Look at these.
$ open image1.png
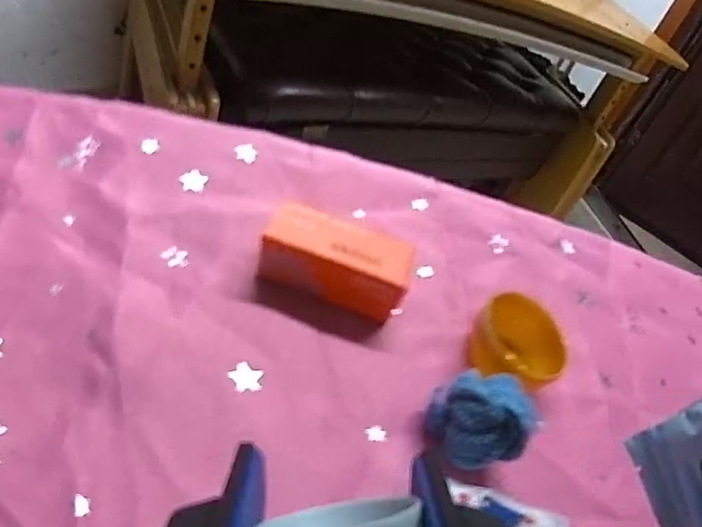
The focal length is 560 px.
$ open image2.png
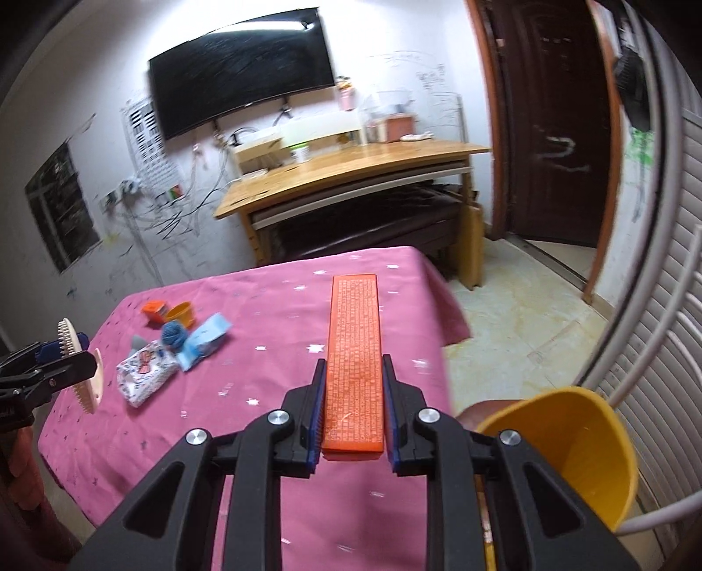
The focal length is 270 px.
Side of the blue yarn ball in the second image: left.
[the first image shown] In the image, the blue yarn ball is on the right.
